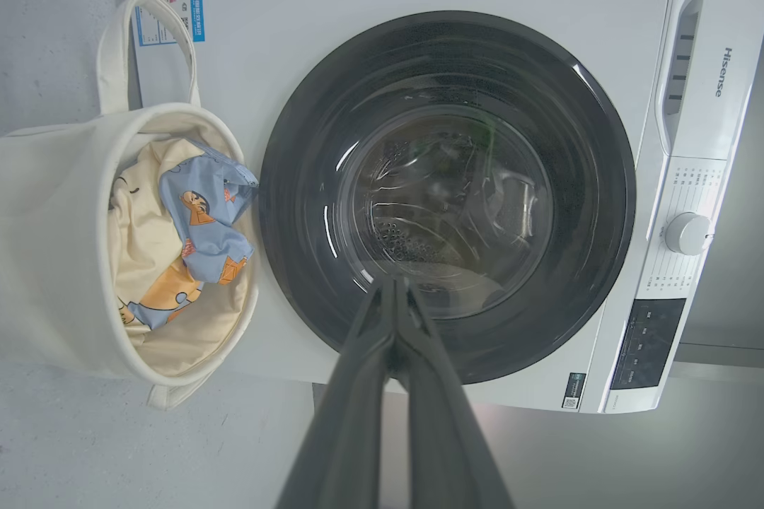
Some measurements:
How far apart, point to point, are the door at (448, 190) and the white knob at (687, 233)?
12.6 inches

Quick check: the white knob at (687, 233) wider than 1 inch? Reply YES or NO.
YES

Estimate the camera's range to the door at (448, 190).
20.2 inches

